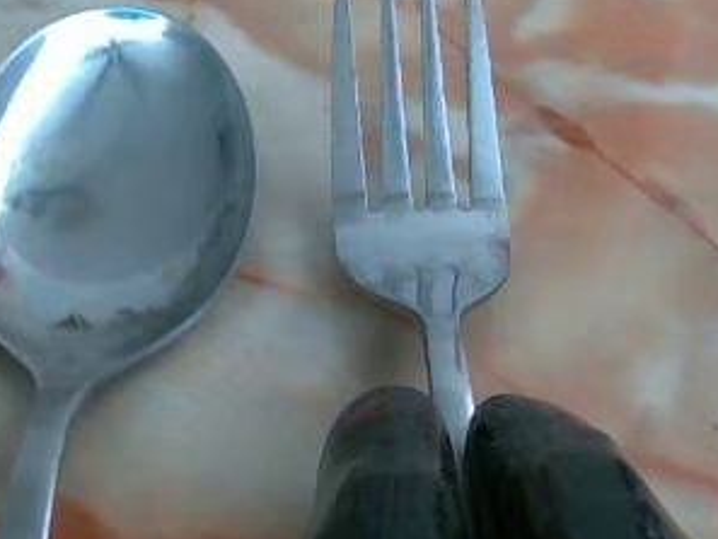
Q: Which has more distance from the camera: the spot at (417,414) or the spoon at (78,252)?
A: The spoon at (78,252) is further.
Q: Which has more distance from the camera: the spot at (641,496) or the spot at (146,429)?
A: The spot at (146,429) is further.
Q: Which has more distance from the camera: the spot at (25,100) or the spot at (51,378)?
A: The spot at (25,100) is further.
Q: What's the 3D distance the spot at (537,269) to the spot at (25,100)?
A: Around 80 millimetres, point to point.
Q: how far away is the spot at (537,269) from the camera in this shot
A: 134 millimetres or so.
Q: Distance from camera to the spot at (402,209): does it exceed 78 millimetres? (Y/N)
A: Y
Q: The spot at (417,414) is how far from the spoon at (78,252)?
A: About 59 millimetres.
